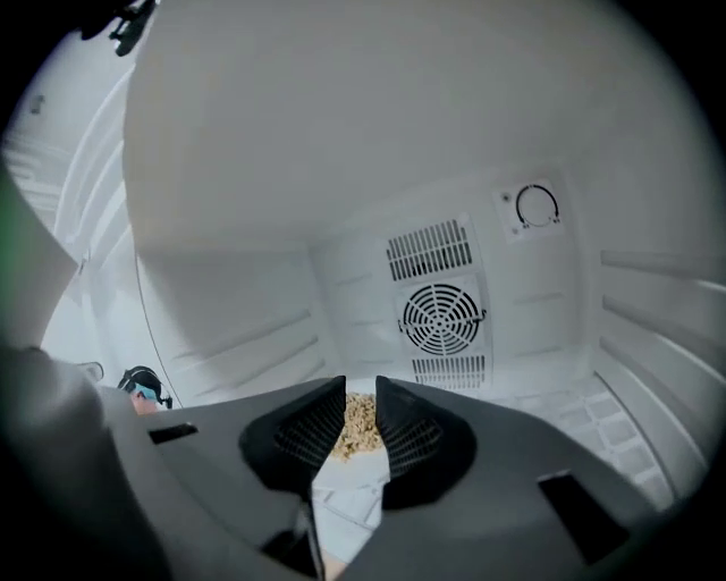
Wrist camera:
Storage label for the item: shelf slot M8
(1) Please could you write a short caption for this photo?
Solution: A dark two-fingered gripper reaches into a white, fridge-like compartment with vents on its back wall.
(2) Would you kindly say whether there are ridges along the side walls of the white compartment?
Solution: Yes, there are ridges along its side walls.
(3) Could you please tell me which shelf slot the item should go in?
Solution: Slot M8
(4) what depth is pixel (x=429, y=312) at
Report lengths in cm.
Solution: 17.1
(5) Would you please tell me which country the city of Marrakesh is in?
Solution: Morocco
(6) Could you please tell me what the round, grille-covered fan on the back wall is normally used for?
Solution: It is normally used to circulate air.
(7) Report the point-to-point distance between pixel (x=472, y=212) and the fridge at (x=228, y=170). Report lengths in cm.
Solution: 19.4
(8) distance from pixel (x=376, y=258) to pixel (x=352, y=364)? Report lengths in cm.
Solution: 16.4
